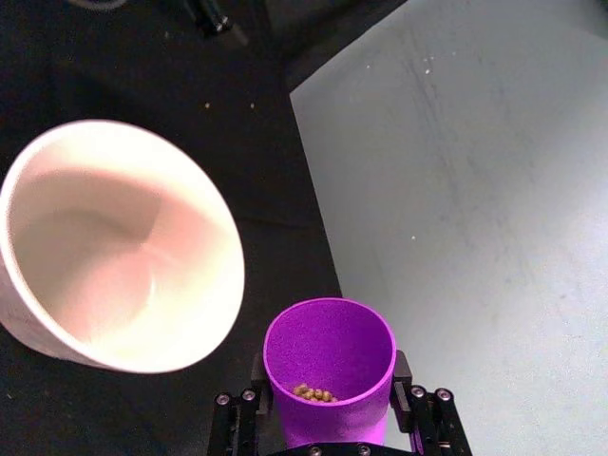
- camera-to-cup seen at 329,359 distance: 17.1 centimetres
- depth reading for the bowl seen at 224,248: 24.8 centimetres
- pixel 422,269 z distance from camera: 74.5 centimetres
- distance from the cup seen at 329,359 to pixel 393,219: 64.7 centimetres
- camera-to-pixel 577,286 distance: 60.6 centimetres
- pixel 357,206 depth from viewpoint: 83.7 centimetres
